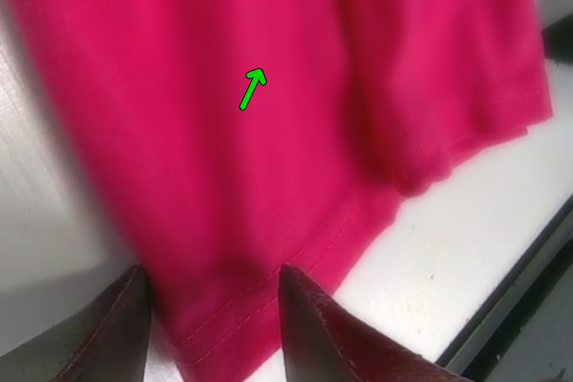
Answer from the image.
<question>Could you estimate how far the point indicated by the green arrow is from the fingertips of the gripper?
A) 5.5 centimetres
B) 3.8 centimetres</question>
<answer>A)</answer>
